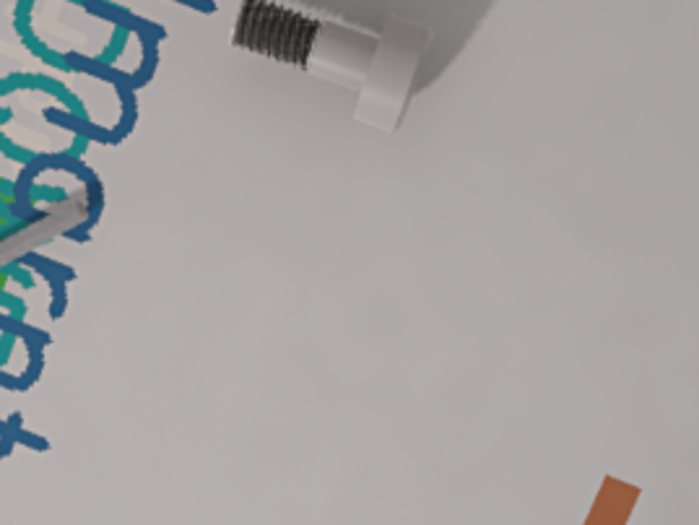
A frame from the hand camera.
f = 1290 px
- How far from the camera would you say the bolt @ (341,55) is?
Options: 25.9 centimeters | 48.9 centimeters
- 25.9 centimeters
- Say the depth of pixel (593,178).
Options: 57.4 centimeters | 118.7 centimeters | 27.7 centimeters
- 27.7 centimeters
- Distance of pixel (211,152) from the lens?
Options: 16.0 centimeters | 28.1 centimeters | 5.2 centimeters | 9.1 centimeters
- 28.1 centimeters
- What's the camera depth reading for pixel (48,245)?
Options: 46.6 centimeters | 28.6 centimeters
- 28.6 centimeters
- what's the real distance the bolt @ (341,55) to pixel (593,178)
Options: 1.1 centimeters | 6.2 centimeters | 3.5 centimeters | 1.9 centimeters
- 6.2 centimeters
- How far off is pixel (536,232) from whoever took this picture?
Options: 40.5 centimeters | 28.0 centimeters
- 28.0 centimeters
